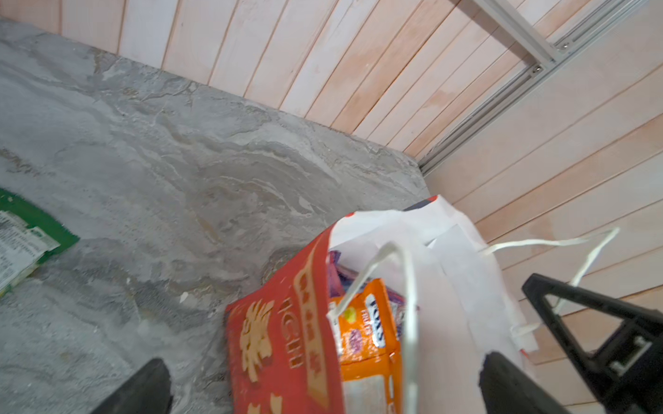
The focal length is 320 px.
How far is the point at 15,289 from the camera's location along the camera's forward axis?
0.299 m

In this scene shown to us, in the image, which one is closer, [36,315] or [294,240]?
[36,315]

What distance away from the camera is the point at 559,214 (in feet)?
2.227

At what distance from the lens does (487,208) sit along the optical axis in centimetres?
80.3

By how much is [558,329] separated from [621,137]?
1.876ft

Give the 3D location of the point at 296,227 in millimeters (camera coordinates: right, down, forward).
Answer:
(-60, 31, 532)

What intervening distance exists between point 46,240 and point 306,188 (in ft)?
1.218

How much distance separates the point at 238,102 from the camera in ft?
1.965

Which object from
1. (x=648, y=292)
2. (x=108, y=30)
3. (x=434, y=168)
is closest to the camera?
(x=108, y=30)

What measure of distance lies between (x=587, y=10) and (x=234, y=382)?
2.846 feet

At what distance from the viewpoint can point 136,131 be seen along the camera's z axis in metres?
0.448

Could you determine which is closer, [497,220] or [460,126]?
[497,220]

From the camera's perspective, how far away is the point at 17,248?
29.6cm

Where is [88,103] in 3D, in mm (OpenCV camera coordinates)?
(-338, -136, 426)

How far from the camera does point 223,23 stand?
1.632ft

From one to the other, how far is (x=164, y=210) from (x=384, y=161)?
53.8cm

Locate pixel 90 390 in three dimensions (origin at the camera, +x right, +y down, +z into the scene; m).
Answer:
(-0.226, 0.160, 0.297)

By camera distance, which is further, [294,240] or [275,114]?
[275,114]

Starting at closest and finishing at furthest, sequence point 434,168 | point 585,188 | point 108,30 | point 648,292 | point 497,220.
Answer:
point 108,30 → point 648,292 → point 585,188 → point 497,220 → point 434,168

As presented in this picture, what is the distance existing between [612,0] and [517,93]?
21.3 centimetres

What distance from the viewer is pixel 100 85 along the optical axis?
450 millimetres

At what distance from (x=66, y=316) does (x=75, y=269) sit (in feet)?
0.150

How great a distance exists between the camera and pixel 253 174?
533mm
